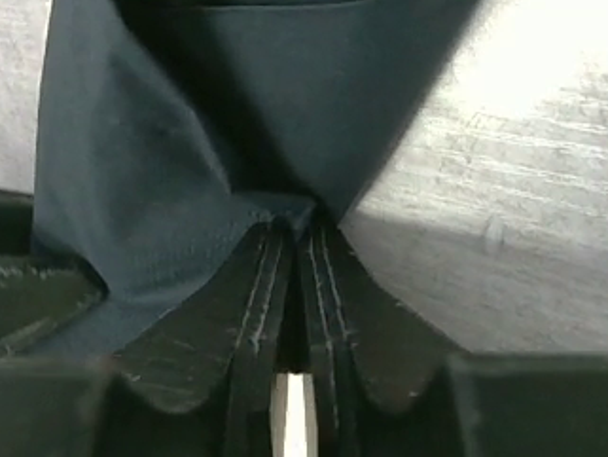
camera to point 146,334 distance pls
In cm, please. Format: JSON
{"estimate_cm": 8.9}
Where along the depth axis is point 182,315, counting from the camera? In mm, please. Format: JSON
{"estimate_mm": 94}
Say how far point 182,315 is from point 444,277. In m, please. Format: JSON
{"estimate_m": 0.058}
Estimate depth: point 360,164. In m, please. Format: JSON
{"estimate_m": 0.128}
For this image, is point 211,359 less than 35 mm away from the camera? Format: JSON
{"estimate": false}
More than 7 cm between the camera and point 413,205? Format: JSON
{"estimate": true}
